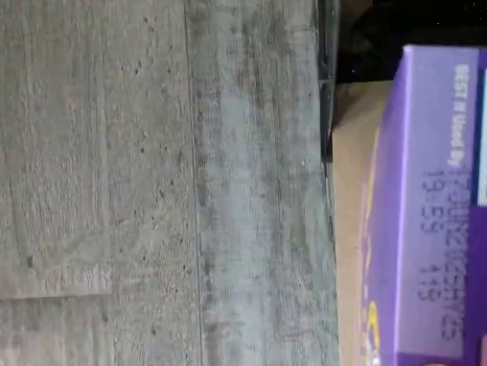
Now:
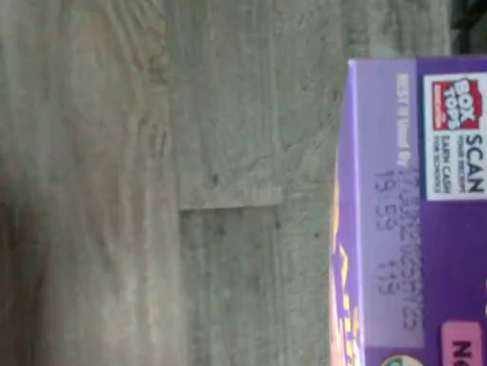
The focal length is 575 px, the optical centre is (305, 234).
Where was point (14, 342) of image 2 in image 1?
out of view
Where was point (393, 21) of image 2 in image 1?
[250, 71]
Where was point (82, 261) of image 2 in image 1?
out of view
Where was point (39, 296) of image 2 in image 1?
out of view
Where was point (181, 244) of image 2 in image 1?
out of view
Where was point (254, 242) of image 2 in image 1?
[75, 340]
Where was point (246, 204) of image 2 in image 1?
[67, 292]
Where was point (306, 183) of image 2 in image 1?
[142, 267]
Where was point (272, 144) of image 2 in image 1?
[101, 218]
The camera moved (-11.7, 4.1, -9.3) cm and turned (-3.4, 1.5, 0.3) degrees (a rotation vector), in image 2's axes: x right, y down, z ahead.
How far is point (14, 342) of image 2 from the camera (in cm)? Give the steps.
Match in image 1: out of view, so can't triangulate
Depth ~ 47.4 cm
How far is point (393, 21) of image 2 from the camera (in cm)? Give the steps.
Match in image 1: (250, 71)
Lens distortion: small
With the camera's turn undone = (250, 71) rotated by (3.4, -1.5, -0.3) degrees = (233, 33)
Parallax in x = 233 - 393 = -160 px
Pixels from centre = 233 - 305 = -72 px
Depth = (focal length * move right - pixels from centre * move ahead) / parallax = (575 * (-11.7) - (-72) * (-9.3)) / (-160) = (-6727.5 - 669.6) / (-160) = -7397.1 / (-160) = 46.2 cm
